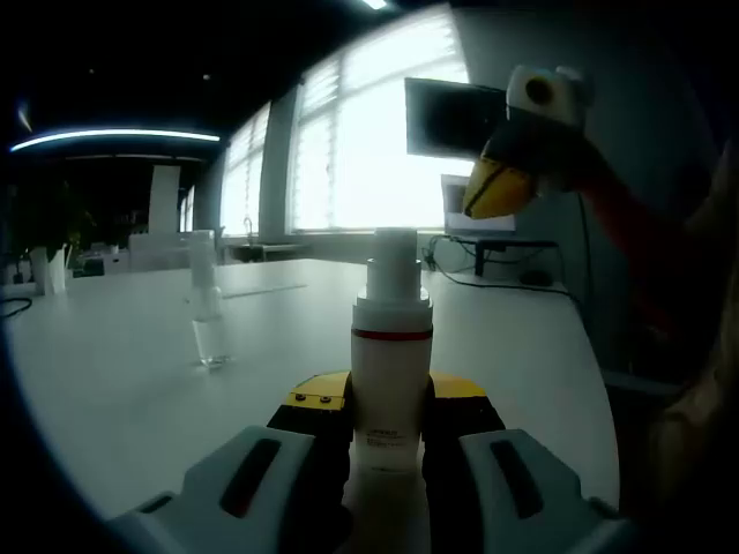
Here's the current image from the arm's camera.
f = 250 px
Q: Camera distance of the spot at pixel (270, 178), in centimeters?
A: approx. 221.2 cm
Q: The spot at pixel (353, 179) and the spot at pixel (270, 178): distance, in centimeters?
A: approx. 115.0 cm
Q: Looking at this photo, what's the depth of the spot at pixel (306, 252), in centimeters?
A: approx. 193.5 cm
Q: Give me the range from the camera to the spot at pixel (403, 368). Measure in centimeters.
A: approx. 8.1 cm
